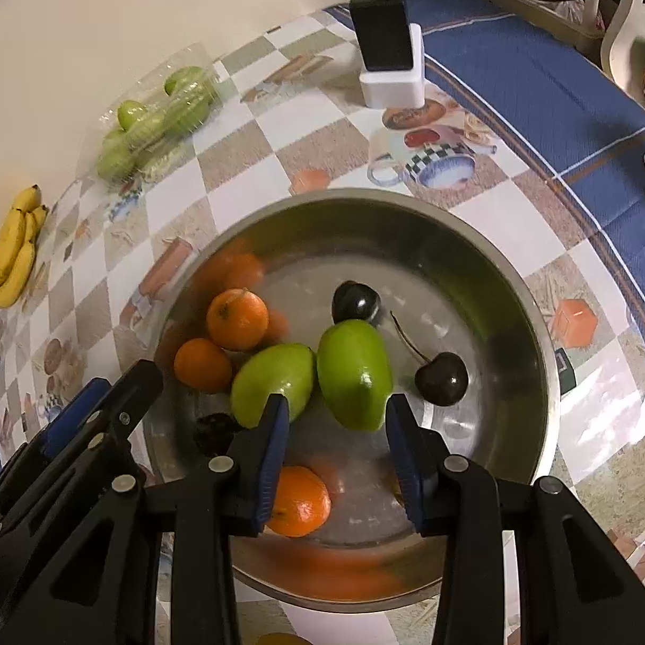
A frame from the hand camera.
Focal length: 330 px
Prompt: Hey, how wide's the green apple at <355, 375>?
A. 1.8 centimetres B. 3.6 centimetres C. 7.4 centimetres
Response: B. 3.6 centimetres

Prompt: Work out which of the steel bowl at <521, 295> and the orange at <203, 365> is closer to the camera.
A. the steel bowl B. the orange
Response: A. the steel bowl

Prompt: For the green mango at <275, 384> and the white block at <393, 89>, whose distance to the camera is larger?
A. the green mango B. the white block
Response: B. the white block

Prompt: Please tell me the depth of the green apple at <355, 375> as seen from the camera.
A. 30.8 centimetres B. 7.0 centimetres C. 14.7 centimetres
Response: C. 14.7 centimetres

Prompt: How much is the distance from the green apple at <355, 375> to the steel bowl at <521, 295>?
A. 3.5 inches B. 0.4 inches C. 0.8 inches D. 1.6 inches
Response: A. 3.5 inches

